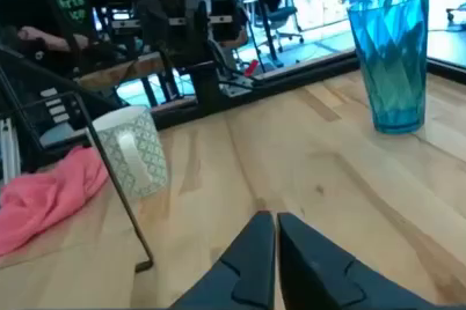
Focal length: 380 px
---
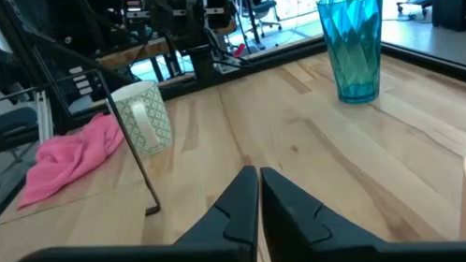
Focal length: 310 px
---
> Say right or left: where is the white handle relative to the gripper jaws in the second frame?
Left
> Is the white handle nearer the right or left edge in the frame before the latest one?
Left
